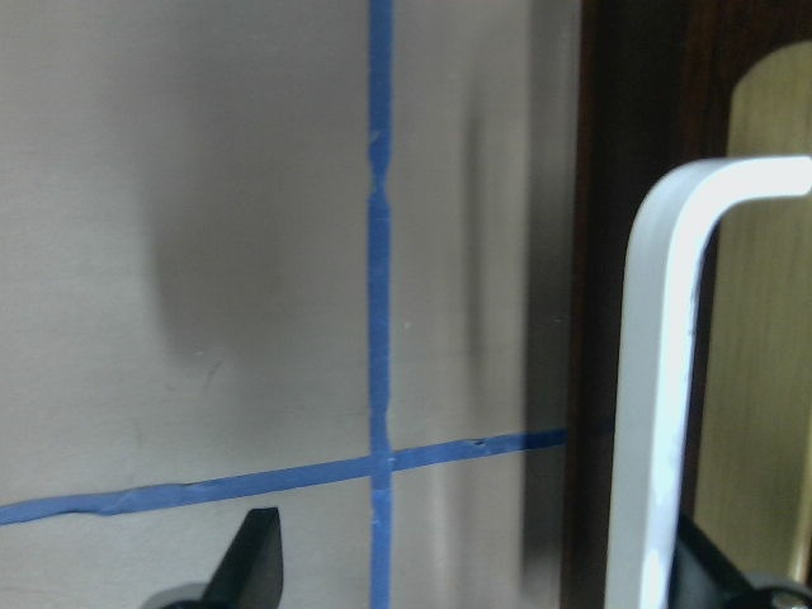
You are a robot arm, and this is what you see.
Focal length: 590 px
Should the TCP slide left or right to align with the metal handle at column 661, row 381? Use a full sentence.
To bring the tool in line with the metal handle at column 661, row 381, nudge it right.

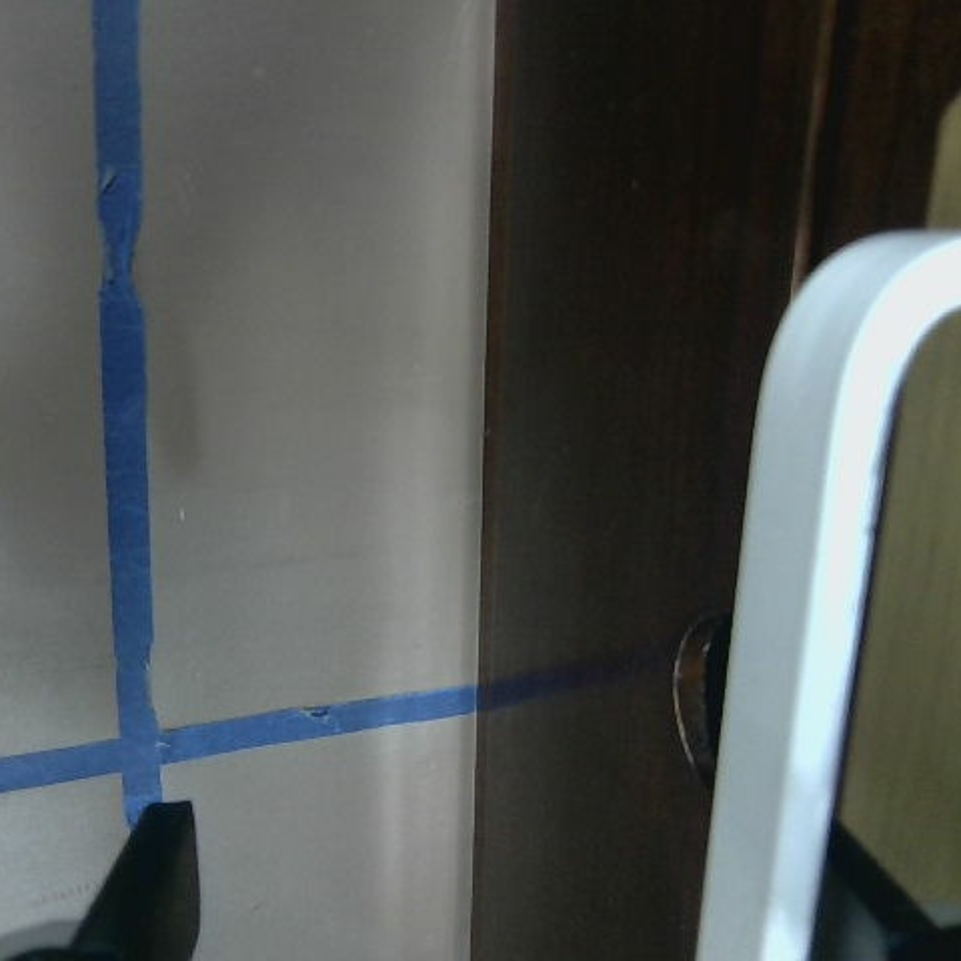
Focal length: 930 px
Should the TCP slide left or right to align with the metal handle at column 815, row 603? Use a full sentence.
To bring the tool in line with the metal handle at column 815, row 603, nudge it right.

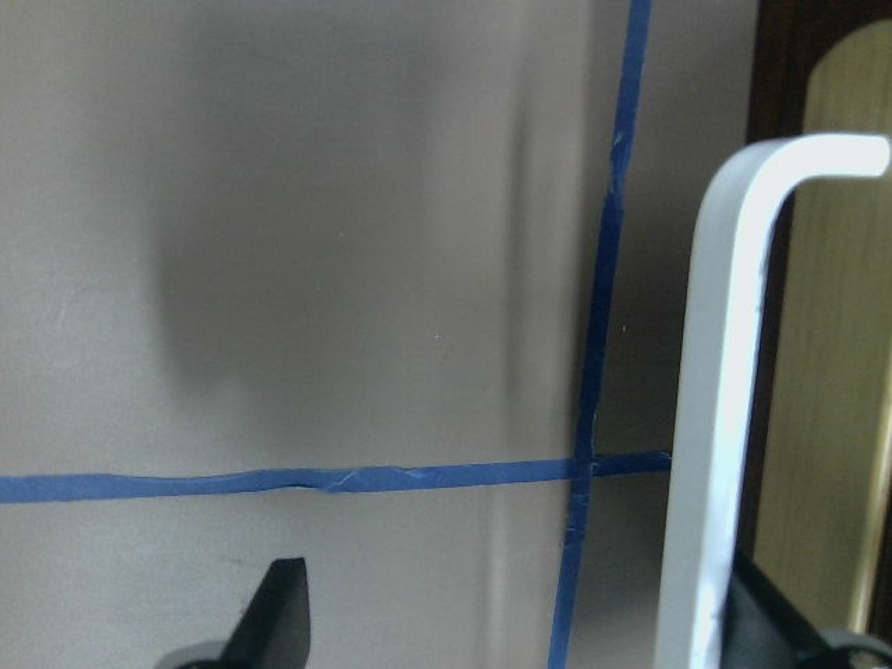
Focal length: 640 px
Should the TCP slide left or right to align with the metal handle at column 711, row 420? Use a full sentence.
To bring the tool in line with the metal handle at column 711, row 420, nudge it right.

